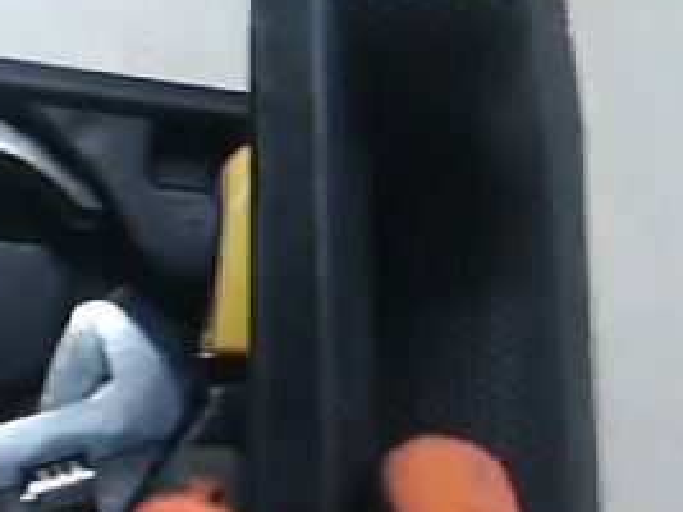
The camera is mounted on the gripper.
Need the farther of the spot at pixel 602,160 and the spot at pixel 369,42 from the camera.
The spot at pixel 602,160.
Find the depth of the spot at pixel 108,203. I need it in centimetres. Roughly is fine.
About 31 centimeters.
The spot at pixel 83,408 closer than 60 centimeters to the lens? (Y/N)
Y.
